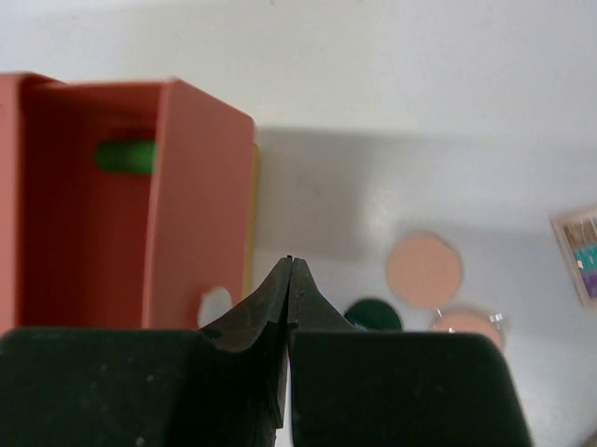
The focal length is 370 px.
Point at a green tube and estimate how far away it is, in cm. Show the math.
Position in the image: (131, 157)
Edges: (124, 142), (124, 171)
Apparent size = 171 - 142 = 29 px
Actual size ≈ 1.6 cm
Depth = focal length * actual size / apparent size = 370 * 1.6 / 29 = 20.4 cm
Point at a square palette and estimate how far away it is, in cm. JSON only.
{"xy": [575, 227], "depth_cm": 26.7}
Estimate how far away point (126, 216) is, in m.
0.212
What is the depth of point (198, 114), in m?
0.140
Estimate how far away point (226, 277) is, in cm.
17.2
